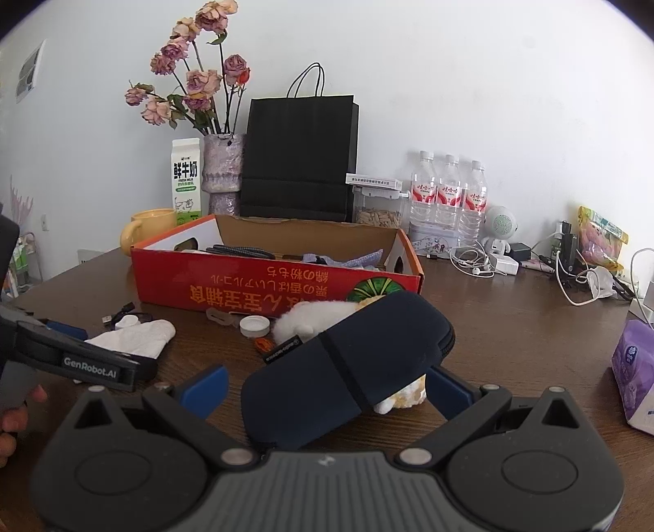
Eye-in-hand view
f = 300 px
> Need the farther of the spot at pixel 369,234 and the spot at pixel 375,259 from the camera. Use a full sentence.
Between the spot at pixel 369,234 and the spot at pixel 375,259, the greater distance from the camera belongs to the spot at pixel 369,234.
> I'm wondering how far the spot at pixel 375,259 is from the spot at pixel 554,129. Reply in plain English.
Straight-line distance, the spot at pixel 554,129 to the spot at pixel 375,259: 680 mm.
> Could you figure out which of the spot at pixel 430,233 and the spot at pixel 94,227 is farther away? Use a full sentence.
Ranking the spot at pixel 430,233 and the spot at pixel 94,227 by depth, the farther comes out as the spot at pixel 94,227.
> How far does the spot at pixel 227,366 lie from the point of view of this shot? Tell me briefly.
The depth of the spot at pixel 227,366 is 245 mm.
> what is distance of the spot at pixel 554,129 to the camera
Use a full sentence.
The estimated depth of the spot at pixel 554,129 from the camera is 531 mm.
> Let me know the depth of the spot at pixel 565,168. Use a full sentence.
In this image, the depth of the spot at pixel 565,168 is roughly 560 mm.
